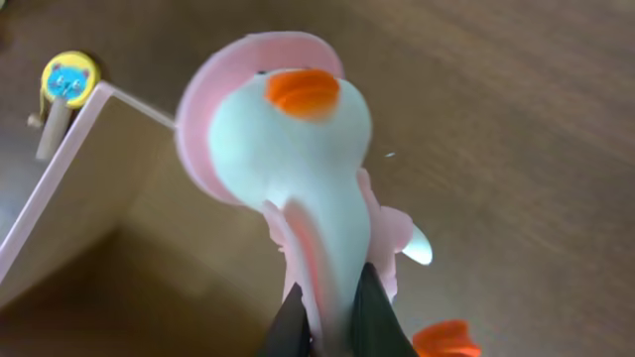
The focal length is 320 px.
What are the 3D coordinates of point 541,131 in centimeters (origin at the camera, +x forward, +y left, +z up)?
(27.5, -19.5, 3.9)

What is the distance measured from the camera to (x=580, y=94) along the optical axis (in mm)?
274

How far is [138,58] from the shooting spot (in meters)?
0.301

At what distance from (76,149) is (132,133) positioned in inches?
1.79

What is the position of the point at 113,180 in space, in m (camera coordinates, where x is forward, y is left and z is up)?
(0.250, 0.157, -0.003)

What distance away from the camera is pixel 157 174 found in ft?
0.959

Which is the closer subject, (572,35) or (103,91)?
(103,91)

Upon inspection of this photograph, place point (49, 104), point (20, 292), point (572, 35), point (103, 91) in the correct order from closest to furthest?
1. point (103, 91)
2. point (20, 292)
3. point (572, 35)
4. point (49, 104)

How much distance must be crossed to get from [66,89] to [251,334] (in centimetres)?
27.7

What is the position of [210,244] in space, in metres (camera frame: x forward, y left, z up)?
(0.286, 0.092, -0.060)

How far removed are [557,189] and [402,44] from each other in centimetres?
18.3

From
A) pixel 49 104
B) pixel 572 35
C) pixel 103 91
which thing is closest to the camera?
pixel 103 91

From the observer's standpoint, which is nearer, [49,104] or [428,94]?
[428,94]

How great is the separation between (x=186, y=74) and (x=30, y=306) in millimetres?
224

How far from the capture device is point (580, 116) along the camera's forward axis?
0.273 meters

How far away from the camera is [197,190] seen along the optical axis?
288 mm

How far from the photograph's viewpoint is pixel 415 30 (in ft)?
0.938

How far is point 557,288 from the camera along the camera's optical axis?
26.7 cm

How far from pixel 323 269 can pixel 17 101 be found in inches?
14.86

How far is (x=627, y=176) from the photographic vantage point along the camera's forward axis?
0.268 metres

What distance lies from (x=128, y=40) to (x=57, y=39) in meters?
0.072

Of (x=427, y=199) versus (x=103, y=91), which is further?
(x=427, y=199)

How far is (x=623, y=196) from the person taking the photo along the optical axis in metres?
0.268
